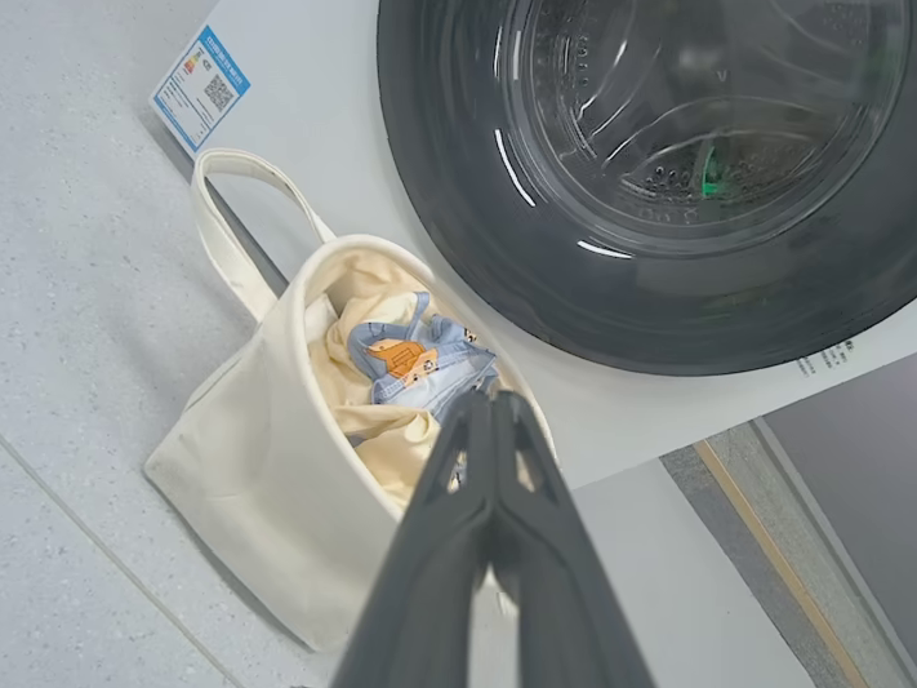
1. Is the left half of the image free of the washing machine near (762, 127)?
yes
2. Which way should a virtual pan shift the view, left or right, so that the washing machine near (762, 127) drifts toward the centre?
right
